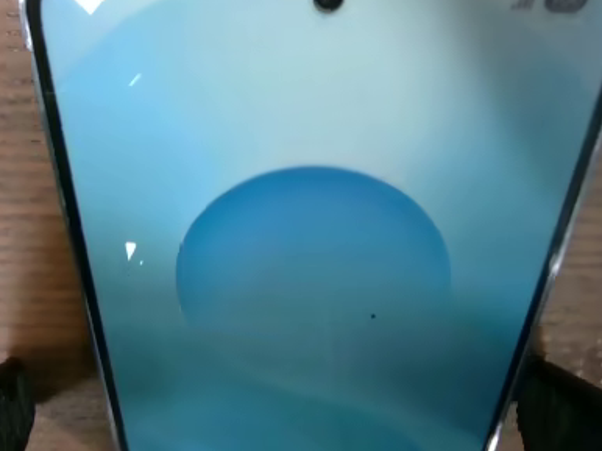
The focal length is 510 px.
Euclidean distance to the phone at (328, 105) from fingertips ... 5.6 centimeters
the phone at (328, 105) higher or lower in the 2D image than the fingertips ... higher
